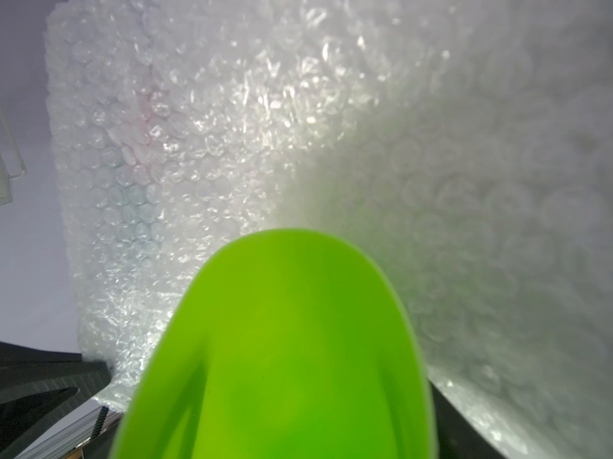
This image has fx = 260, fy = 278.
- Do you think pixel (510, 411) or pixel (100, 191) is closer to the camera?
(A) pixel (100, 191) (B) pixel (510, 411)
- B
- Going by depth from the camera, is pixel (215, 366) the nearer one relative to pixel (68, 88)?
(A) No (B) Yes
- B
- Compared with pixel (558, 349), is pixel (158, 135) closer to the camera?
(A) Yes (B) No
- B
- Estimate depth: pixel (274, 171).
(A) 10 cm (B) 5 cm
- A
